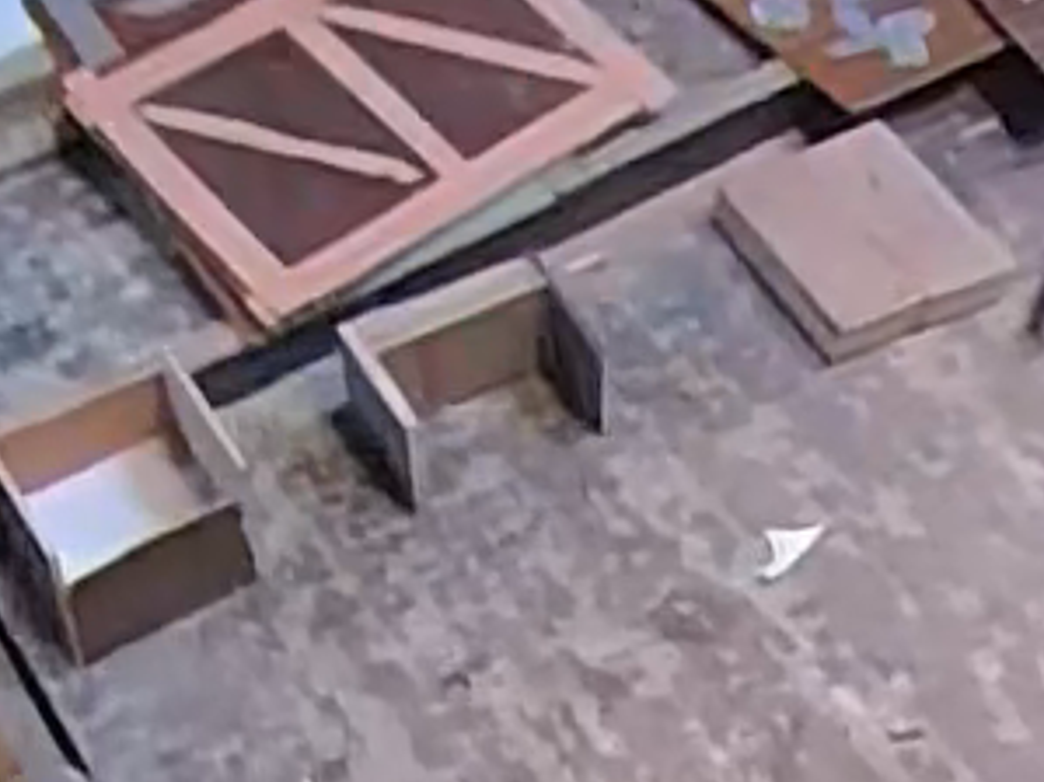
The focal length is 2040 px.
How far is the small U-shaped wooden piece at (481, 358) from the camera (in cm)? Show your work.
Opposite edges: (340, 430), (588, 326)
Real size ~ 8.6 cm
Apparent size = sqrt((588 - 340)**2 + (430 - 326)**2) = 269 px
Depth = focal length * real size / apparent size = 2040 * 8.6 / 269 = 65.2 cm
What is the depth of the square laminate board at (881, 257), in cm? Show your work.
Opposite edges: (790, 150), (933, 324)
Real size ~ 7.7 cm
Apparent size = sqrt((933 - 790)**2 + (324 - 150)**2) = 225 px
Depth = focal length * real size / apparent size = 2040 * 7.7 / 225 = 69.8 cm
